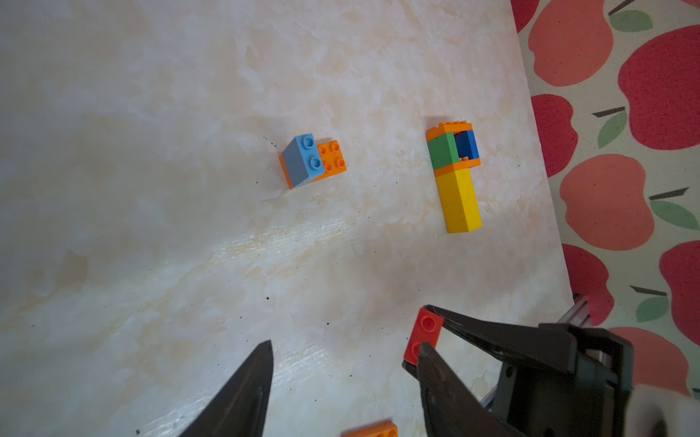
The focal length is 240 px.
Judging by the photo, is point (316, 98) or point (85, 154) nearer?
point (85, 154)

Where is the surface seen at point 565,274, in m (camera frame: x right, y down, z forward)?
(0.472, 0.122, 0.523)

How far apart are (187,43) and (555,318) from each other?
0.69m

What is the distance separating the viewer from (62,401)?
0.15 meters

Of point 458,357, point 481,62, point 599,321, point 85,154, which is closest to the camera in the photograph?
point 85,154

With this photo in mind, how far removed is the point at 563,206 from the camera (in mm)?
572

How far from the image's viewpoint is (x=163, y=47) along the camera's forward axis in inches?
7.70

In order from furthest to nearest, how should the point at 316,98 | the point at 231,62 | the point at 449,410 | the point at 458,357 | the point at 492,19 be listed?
the point at 492,19 > the point at 458,357 > the point at 316,98 > the point at 231,62 > the point at 449,410

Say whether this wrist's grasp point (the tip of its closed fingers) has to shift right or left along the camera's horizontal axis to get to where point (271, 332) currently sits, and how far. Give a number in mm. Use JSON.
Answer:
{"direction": "left", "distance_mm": 64}

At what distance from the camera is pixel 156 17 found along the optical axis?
196 millimetres

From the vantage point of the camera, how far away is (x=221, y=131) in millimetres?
210

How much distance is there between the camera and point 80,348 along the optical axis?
15.3 cm

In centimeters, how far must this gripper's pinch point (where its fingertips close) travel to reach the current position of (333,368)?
16.6

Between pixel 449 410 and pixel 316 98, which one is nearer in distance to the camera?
pixel 449 410

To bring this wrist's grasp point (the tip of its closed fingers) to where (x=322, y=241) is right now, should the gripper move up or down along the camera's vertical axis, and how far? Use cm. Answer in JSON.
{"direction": "up", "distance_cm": 2.4}

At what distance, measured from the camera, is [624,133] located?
47.7 cm

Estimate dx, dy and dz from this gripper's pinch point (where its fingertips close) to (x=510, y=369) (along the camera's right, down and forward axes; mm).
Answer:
(103, 40, 57)

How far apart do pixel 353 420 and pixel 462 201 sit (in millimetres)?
262

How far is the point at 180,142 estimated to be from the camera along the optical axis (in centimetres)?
19.4

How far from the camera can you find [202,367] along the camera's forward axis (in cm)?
18.3

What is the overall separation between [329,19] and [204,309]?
0.31 metres

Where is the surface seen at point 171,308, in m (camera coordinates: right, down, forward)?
(-0.127, 0.064, 0.178)

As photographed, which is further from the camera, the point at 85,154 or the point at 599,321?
the point at 599,321

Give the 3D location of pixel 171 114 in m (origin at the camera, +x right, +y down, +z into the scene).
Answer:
(-0.137, -0.073, 0.193)

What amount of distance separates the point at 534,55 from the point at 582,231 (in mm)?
400

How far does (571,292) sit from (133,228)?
811 mm

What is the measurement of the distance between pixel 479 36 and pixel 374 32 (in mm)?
270
